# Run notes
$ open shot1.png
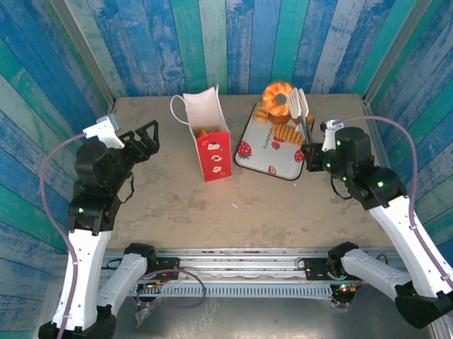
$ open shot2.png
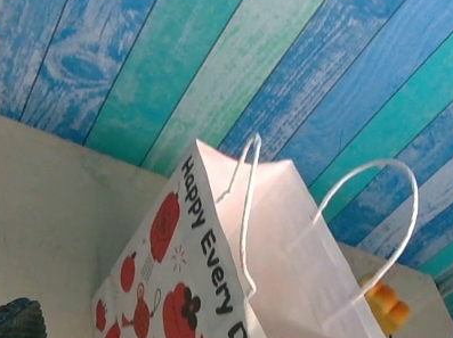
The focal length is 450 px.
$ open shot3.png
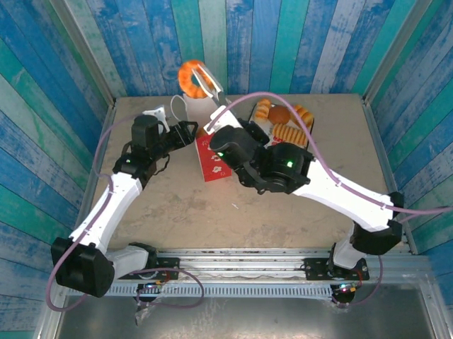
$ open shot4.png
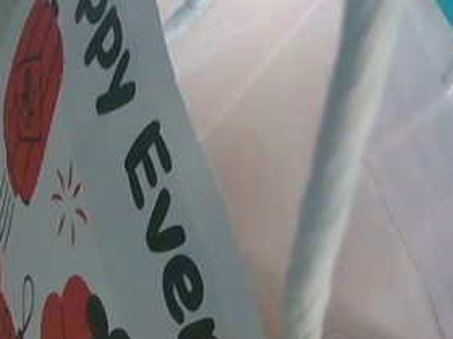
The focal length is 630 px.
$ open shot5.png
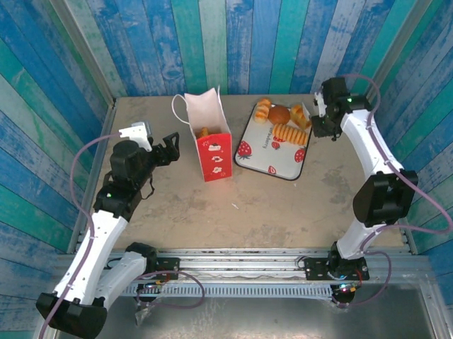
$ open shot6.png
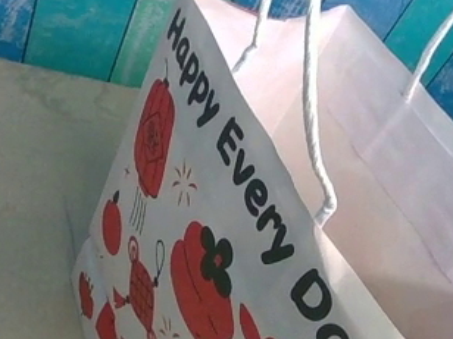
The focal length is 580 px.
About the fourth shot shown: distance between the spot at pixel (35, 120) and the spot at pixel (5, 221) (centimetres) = 4.3
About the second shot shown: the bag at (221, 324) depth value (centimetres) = 29.1
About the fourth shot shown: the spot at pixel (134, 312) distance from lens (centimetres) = 14.2
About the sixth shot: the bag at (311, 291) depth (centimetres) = 18.8
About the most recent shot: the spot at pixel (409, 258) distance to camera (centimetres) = 29.2
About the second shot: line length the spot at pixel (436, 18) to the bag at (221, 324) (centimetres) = 53.5
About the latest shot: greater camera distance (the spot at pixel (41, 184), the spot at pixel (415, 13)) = spot at pixel (415, 13)
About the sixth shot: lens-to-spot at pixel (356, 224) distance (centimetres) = 31.8
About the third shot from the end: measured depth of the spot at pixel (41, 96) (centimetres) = 18.7
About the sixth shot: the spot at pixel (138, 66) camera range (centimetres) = 63.3
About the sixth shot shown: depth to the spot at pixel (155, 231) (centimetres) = 29.0
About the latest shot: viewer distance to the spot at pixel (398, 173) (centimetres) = 29.7
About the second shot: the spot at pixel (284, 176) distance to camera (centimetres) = 41.7
